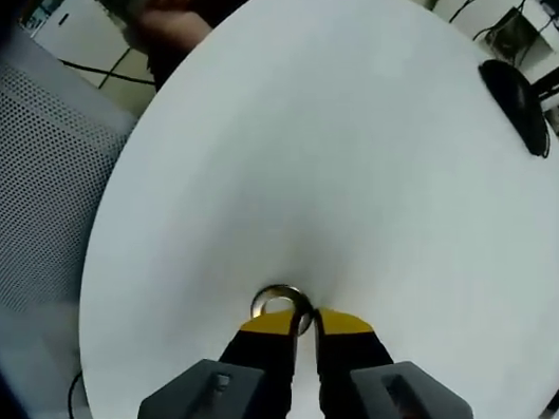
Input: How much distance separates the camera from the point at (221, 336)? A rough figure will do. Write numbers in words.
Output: One hundred twenty-five millimetres
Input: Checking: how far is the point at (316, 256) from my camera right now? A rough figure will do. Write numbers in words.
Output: One hundred twenty-four millimetres
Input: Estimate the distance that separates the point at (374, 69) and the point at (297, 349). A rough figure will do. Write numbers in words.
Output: Two hundred one millimetres
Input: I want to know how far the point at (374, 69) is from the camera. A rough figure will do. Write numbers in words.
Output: One hundred thirty millimetres
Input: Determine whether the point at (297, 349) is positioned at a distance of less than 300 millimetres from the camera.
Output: Yes
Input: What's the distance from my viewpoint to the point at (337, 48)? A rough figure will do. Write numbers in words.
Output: One hundred thirty-three millimetres
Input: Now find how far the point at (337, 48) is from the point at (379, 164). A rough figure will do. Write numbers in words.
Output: Ninety-seven millimetres
